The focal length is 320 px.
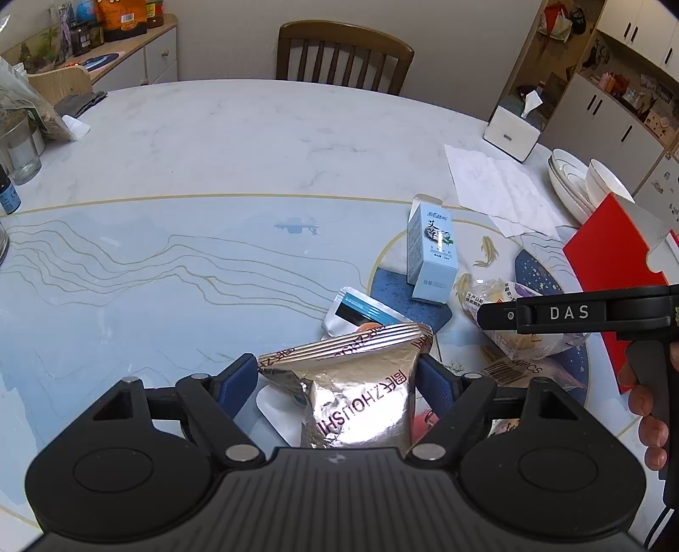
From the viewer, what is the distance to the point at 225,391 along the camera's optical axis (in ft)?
0.341

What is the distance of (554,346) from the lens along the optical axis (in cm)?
18.1

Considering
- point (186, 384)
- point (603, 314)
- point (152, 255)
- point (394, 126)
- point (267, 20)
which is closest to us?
point (186, 384)

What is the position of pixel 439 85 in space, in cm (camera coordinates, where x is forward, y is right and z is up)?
(102.8, 40.6, 77.7)

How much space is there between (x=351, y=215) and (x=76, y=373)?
262 mm

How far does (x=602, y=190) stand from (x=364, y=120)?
37.2 cm

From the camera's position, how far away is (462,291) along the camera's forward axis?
0.852 feet

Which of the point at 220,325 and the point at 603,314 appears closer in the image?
the point at 603,314

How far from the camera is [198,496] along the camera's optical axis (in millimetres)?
44

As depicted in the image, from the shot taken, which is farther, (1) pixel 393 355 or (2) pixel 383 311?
(2) pixel 383 311

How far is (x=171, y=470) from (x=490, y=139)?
22.83 inches

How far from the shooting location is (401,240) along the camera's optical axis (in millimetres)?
280

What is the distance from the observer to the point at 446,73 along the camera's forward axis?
3.216 feet

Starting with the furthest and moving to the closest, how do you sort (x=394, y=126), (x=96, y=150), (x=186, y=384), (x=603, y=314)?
(x=394, y=126) > (x=96, y=150) > (x=603, y=314) > (x=186, y=384)

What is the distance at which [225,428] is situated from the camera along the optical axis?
0.226 feet

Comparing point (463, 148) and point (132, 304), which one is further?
point (463, 148)

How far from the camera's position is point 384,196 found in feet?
1.020

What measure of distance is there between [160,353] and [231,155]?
0.222 metres

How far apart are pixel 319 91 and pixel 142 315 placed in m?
0.423

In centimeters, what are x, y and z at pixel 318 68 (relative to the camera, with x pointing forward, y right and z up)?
(93.1, -6.3, 75.5)

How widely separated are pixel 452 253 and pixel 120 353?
0.254 m

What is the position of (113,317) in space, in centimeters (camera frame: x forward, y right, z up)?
(18.7, -16.0, -2.5)

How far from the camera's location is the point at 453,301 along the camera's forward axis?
0.827 ft
